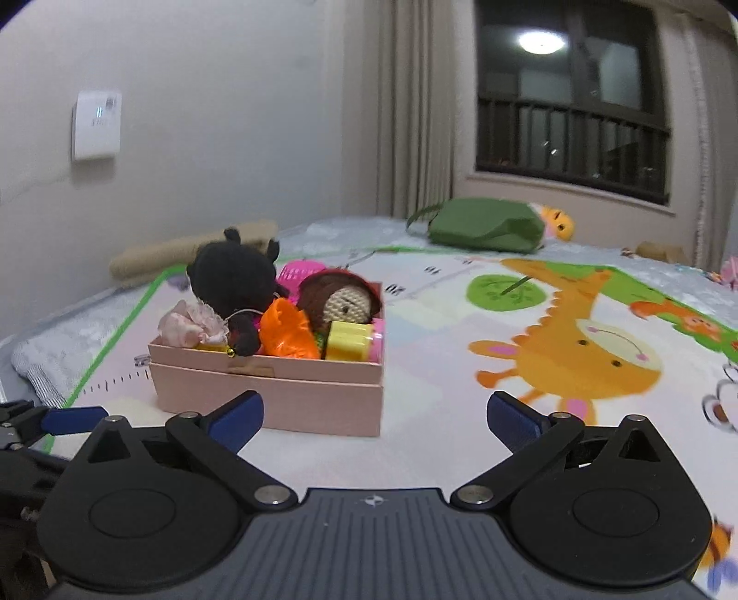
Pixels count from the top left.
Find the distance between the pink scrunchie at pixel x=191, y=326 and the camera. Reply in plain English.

Relative to the camera, the pink scrunchie at pixel x=191, y=326 sits at a depth of 24.0 cm.

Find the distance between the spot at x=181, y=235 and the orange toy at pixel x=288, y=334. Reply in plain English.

A string stretched from the spot at x=181, y=235 to the orange toy at pixel x=288, y=334 would measure 80.4 cm.

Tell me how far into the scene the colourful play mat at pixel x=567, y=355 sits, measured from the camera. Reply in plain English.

From the lens, the colourful play mat at pixel x=567, y=355 is about 36.5 cm away.

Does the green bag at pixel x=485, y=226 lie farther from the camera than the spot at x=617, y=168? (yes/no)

no

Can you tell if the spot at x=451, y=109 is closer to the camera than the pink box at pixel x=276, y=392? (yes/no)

no

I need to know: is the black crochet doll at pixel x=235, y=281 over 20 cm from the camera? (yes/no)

yes

